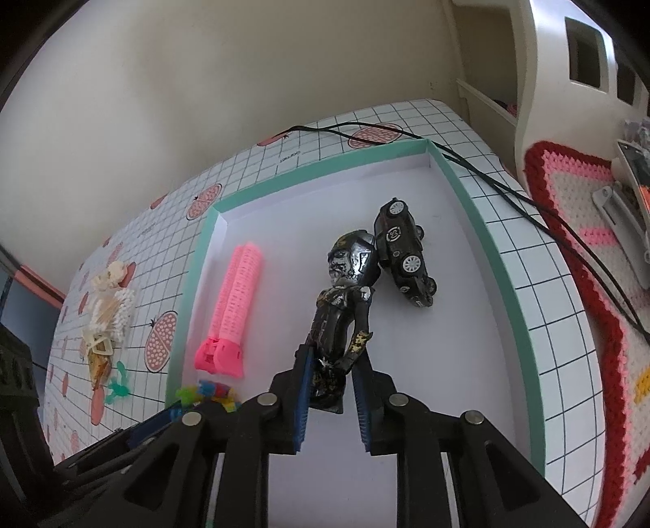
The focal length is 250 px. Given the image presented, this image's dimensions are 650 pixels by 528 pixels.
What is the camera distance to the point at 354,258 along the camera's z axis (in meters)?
0.138

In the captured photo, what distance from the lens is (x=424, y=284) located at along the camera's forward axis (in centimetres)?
12.8

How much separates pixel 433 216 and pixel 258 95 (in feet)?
1.315

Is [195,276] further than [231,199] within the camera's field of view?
No

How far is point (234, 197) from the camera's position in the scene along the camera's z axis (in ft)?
0.775

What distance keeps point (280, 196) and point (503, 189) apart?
213 millimetres

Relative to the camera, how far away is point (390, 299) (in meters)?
0.157

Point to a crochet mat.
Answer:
(577,228)

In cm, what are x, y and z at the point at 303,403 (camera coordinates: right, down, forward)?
(-0.9, 4.1, 8.0)

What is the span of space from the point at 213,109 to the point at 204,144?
86 mm

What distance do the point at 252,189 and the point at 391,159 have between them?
0.454ft

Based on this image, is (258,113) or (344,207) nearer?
(344,207)

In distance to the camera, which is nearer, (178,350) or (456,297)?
(456,297)

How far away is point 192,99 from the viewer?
1.064 feet

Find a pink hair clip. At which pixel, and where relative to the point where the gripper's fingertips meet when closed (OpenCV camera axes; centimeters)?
[234,309], offset (-6.9, -2.0, 4.0)

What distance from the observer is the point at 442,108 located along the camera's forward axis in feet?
0.848

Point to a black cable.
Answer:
[505,191]

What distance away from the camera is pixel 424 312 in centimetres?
14.5

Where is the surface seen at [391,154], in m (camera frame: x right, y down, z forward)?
(0.056, -0.119, 0.199)

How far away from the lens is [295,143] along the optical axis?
313 mm

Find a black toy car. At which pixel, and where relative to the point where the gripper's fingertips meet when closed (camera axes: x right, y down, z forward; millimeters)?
[404, 254], offset (41, -54, 4)
